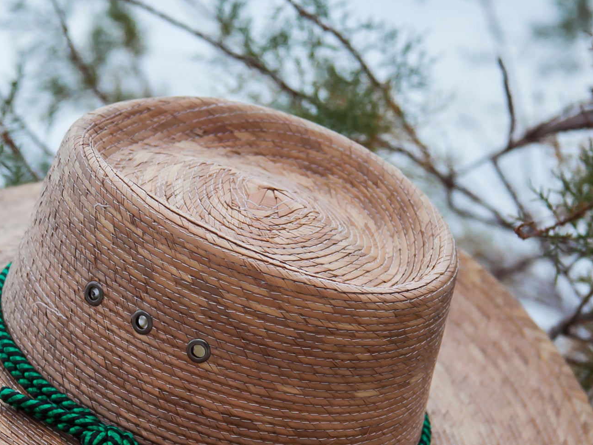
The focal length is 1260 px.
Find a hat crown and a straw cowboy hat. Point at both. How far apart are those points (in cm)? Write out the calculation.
Hat crown: at (238, 287), depth ≈ 46.6 cm
Straw cowboy hat: at (236, 366), depth ≈ 48.2 cm
Gap across the image ≈ 2.9 cm
Depth gap = 48.2 - 46.6 = 1.6 cm
Straight-line distance = sqrt(gap across the image^2 + depth gap^2) = sqrt(2.9^2 + 1.6^2) = 3.3 cm
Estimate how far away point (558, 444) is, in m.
0.62
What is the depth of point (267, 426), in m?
0.50
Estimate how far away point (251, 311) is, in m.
0.47
